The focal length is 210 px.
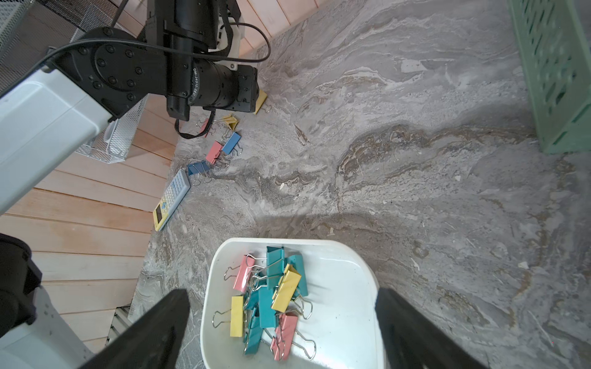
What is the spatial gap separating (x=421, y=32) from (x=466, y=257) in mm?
290

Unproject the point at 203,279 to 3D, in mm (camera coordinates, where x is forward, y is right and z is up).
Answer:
(428, -165, -189)

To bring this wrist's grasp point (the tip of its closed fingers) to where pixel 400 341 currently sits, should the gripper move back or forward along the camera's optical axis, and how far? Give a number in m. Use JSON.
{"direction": "back", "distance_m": 0.017}

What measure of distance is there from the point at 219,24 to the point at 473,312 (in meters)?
0.38

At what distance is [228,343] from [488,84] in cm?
45.8

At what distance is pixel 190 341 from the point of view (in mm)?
398

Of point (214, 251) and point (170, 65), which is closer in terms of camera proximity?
point (170, 65)

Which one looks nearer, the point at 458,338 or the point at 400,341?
the point at 400,341

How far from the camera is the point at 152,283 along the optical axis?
0.54 meters

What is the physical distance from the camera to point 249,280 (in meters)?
0.33

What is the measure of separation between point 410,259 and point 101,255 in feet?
2.58

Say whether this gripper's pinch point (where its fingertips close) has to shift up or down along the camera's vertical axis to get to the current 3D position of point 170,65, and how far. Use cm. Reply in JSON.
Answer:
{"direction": "up", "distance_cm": 16.1}

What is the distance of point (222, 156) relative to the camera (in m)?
0.52

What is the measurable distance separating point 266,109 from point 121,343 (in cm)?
45.2

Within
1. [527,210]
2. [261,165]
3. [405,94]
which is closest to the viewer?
[527,210]

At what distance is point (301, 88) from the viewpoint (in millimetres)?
420

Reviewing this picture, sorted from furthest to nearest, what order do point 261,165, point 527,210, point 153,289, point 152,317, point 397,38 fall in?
point 153,289 → point 261,165 → point 397,38 → point 527,210 → point 152,317

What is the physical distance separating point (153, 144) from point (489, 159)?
0.87 meters

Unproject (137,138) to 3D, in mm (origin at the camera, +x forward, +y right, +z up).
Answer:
(703, -499, 137)

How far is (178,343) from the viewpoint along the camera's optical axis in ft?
0.28

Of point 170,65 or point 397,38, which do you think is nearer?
point 170,65

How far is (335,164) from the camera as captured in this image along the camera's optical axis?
32.4 centimetres

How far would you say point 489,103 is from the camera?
0.23 meters

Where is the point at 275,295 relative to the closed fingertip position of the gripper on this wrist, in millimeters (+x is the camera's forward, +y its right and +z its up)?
(182, -12, -91)

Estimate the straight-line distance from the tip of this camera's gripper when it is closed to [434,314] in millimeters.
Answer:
202

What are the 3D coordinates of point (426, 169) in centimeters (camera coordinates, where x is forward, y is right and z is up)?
(24.7, 17.2, 1.4)

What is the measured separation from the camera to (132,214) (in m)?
0.68
